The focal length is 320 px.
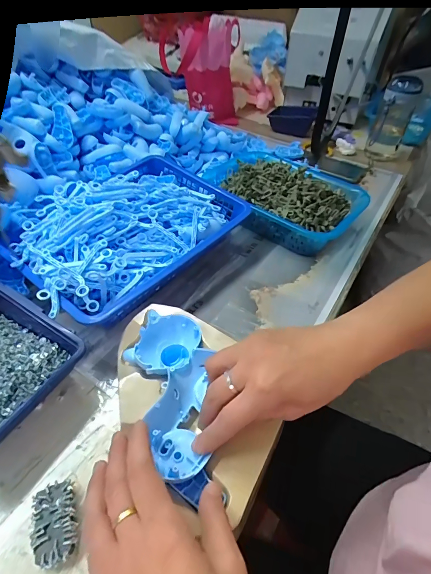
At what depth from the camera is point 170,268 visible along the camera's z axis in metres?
0.38

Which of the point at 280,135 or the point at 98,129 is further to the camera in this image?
the point at 280,135

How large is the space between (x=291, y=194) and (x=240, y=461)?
407mm

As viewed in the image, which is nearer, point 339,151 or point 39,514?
point 39,514

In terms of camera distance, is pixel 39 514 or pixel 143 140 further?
pixel 143 140

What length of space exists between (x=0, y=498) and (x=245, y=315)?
30.4cm

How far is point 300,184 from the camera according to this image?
52.9cm

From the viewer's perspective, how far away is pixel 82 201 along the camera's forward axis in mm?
406

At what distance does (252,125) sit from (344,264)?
63.4cm

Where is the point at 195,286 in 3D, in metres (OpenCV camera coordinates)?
(-0.028, 0.000, 0.451)

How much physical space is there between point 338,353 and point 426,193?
114.3cm

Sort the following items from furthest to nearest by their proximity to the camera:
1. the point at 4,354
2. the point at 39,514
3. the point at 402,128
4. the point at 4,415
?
the point at 402,128
the point at 4,354
the point at 4,415
the point at 39,514

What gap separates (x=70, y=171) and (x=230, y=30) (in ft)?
2.12

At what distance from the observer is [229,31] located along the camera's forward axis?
844 millimetres

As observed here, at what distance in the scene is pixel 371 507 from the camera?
32.2 cm

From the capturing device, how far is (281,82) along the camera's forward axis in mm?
1057

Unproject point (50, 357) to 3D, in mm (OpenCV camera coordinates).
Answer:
(-169, 72, 325)

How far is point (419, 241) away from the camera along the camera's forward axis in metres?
1.07

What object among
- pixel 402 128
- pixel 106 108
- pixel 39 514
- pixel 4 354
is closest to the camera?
pixel 39 514

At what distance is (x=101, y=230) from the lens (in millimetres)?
396

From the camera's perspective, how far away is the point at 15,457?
0.29 m

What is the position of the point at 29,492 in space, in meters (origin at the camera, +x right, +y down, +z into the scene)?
(-0.160, 0.177, 0.273)

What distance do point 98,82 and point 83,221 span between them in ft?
1.43
